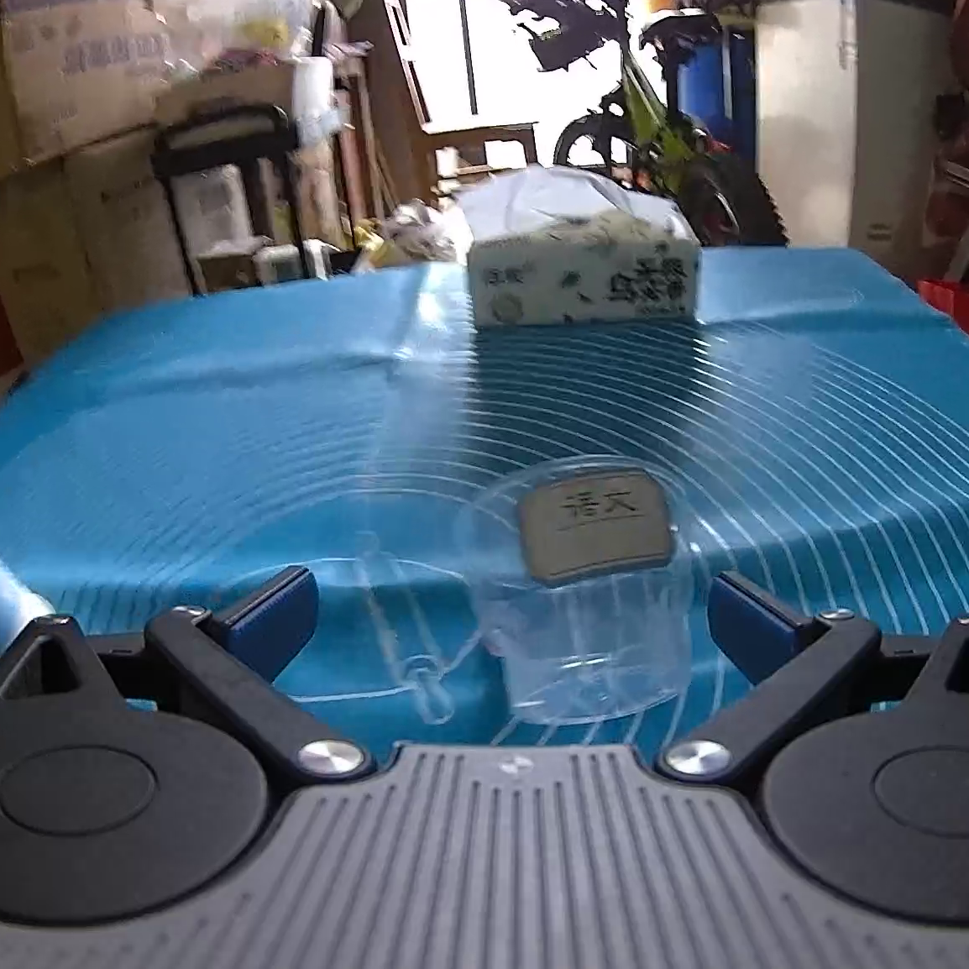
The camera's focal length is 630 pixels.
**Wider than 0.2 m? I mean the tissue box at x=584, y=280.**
no

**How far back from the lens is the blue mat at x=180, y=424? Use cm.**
It's roughly 30.0 cm from the lens.

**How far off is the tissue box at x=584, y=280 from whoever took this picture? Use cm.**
33.9 cm, roughly.

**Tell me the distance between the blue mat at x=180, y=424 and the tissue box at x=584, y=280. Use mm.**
Close to 234 mm.

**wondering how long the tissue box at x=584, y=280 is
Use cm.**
Probably 12.5 cm.

